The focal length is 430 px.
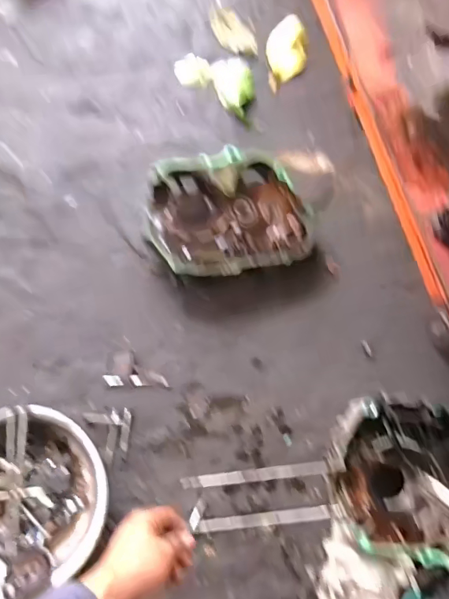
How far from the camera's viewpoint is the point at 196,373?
607 millimetres

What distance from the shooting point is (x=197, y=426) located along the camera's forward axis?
58.6 centimetres

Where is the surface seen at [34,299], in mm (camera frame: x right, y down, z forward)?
(-280, 0, 614)

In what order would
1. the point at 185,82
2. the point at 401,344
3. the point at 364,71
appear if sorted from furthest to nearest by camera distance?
the point at 185,82 → the point at 401,344 → the point at 364,71

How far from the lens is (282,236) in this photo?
0.627 meters

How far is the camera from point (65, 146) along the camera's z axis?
2.269 ft

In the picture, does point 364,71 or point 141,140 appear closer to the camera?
point 364,71

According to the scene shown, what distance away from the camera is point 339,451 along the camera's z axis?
0.522m

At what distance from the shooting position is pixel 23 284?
0.620 metres

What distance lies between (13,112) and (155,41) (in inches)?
10.99

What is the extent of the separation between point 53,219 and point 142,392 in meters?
0.302

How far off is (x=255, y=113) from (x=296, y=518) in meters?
0.612

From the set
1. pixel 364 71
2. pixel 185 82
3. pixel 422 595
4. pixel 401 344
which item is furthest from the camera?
pixel 185 82

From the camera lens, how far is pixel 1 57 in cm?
73.2

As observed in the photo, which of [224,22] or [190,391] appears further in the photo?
[224,22]

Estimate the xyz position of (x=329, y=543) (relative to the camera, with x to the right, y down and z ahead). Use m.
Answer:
(0.122, 0.288, 0.529)

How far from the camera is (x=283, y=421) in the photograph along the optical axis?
23.51 inches

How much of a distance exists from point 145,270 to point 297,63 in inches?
17.88

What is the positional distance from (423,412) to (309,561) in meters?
0.230

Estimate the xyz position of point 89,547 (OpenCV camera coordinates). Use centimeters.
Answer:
(-16.2, 29.8, 51.1)

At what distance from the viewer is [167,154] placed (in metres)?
0.695

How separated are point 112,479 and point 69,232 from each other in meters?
0.363

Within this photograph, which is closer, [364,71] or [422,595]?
[422,595]
